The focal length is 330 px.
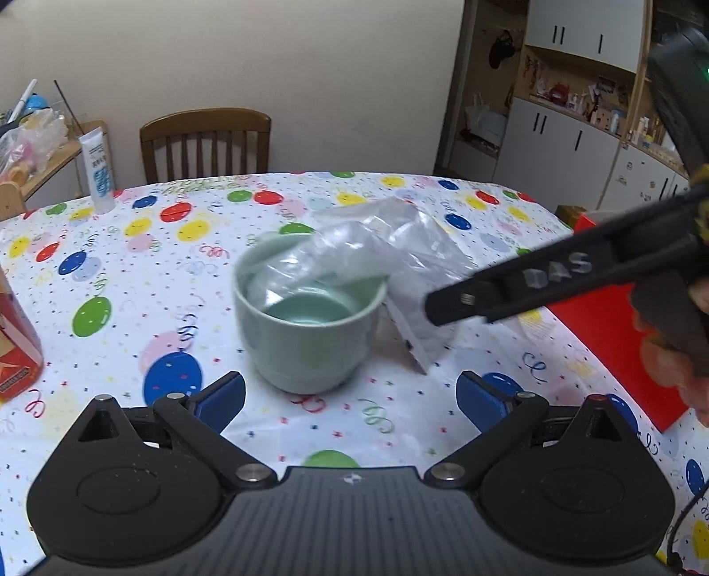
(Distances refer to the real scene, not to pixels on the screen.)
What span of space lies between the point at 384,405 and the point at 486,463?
148mm

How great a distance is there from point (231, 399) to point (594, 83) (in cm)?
281.5

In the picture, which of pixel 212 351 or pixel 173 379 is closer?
pixel 173 379

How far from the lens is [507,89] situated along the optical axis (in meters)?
2.274

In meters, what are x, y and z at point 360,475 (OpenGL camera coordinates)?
(0.002, -0.036, -0.060)

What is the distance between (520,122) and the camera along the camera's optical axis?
2029mm

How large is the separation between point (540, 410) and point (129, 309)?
29.5cm

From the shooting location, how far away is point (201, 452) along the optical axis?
0.065 m

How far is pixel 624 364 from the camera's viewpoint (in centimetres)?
22.7

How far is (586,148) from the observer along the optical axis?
1.571 m

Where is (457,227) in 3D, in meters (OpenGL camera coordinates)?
(0.141, 0.089, -0.420)

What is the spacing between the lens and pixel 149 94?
77.5 centimetres

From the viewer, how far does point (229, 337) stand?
23.5 cm

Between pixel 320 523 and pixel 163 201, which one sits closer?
pixel 320 523

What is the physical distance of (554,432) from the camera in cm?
7.9

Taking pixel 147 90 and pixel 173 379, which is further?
pixel 147 90

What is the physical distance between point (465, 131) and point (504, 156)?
635 millimetres
